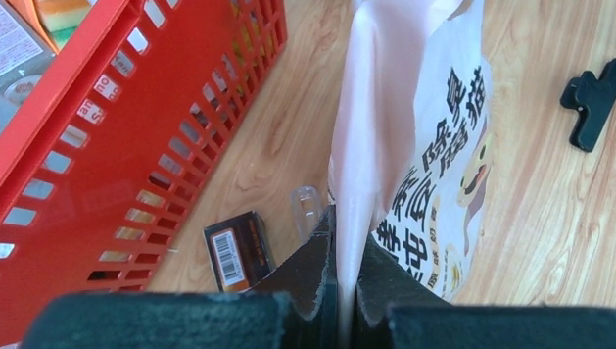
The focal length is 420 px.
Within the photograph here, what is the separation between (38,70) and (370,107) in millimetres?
362

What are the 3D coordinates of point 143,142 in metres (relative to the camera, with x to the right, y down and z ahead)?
(-0.109, -0.021, 0.293)

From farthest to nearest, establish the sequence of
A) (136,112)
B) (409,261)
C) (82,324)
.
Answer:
1. (136,112)
2. (409,261)
3. (82,324)

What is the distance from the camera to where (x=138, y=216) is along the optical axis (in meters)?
0.335

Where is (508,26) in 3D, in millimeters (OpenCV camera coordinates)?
(209, -154, 420)

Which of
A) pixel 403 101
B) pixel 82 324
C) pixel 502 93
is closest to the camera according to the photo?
pixel 82 324

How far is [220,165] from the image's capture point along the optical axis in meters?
0.433

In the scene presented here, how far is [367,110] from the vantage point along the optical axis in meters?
0.105

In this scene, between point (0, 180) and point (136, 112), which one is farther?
point (136, 112)

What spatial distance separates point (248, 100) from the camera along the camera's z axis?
0.421 metres

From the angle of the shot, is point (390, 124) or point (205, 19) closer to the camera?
point (390, 124)

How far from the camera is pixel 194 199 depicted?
41.0 centimetres

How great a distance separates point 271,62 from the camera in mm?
430

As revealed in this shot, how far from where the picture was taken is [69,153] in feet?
0.770

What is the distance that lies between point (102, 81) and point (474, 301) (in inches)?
12.72

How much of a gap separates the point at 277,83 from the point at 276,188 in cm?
11.3

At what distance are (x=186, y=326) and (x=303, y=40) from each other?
0.450 metres

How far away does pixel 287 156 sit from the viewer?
42.3 centimetres

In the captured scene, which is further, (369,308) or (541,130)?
(541,130)

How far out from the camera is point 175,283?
0.408 meters

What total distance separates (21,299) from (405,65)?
10.05 inches

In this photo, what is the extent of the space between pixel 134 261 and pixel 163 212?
44mm

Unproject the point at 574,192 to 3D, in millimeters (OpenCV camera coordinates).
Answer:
(243, 17, 365)
